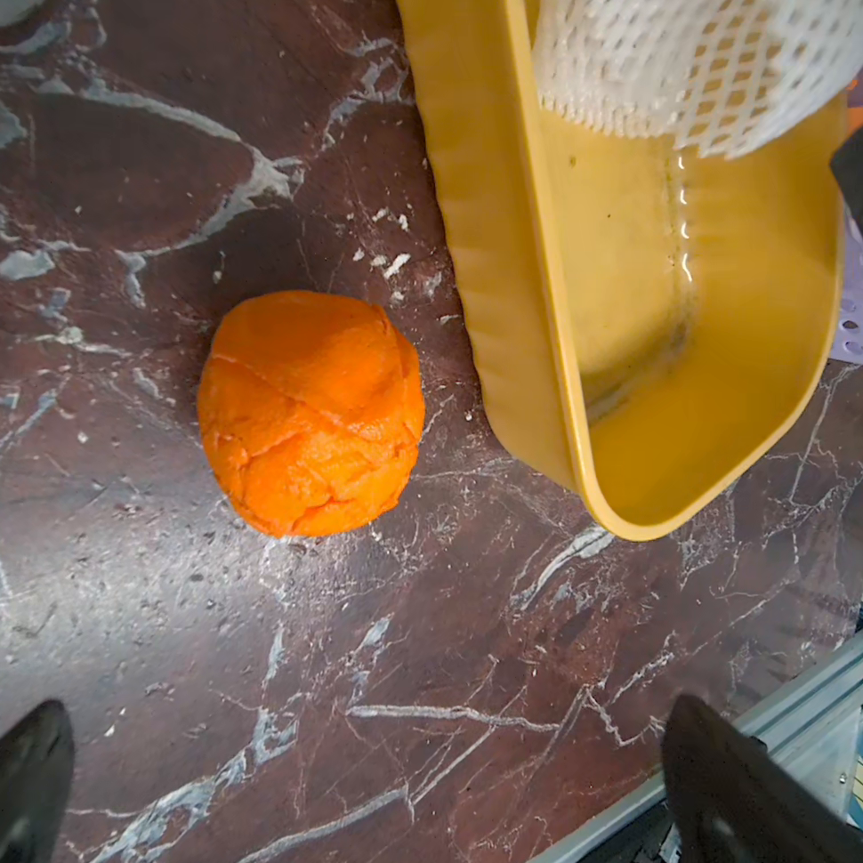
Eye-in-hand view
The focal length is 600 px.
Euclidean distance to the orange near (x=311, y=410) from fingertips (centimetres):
7.0
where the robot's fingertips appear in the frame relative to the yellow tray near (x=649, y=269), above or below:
below
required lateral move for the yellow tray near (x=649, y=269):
right
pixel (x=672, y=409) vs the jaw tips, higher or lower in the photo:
higher
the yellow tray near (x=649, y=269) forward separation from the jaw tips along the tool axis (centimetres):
21.7
